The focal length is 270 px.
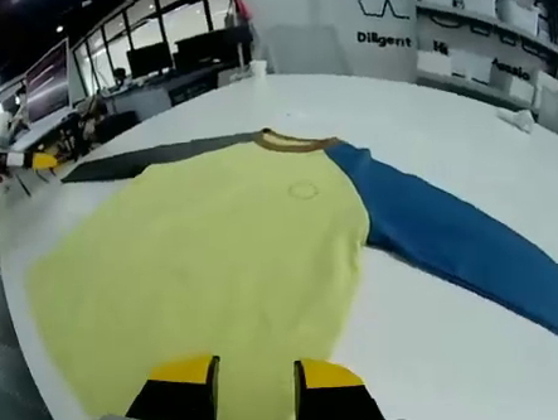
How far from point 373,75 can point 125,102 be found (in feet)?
8.05

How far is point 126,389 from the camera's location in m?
0.13

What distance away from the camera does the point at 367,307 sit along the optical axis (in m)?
0.18

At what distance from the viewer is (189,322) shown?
0.18m

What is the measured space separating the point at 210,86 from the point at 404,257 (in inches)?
99.82

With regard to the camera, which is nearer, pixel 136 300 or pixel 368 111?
pixel 136 300

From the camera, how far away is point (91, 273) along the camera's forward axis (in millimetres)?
224

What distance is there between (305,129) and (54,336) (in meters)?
0.47

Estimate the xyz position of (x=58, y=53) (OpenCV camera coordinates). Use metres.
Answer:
(-0.632, -0.503, 0.491)

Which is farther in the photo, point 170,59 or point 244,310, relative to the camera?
point 170,59

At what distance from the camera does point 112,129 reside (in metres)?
2.24

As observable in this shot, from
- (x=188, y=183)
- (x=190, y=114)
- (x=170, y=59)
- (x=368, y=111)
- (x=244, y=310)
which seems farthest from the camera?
(x=170, y=59)

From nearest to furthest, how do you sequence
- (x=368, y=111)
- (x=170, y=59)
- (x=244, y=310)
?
(x=244, y=310) < (x=368, y=111) < (x=170, y=59)

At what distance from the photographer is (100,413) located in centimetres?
11.2

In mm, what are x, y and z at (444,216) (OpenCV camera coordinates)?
(175, 2, 244)

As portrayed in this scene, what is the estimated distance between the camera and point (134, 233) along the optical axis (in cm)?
26.7

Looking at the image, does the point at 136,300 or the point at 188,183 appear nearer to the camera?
the point at 136,300

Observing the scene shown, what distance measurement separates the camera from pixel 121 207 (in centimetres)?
31.6

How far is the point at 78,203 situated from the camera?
0.36 m

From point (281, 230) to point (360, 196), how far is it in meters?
0.10

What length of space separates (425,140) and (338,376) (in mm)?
438

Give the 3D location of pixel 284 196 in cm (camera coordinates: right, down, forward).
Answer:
(0.6, -1.5, 29.5)

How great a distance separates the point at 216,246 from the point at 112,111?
2954mm
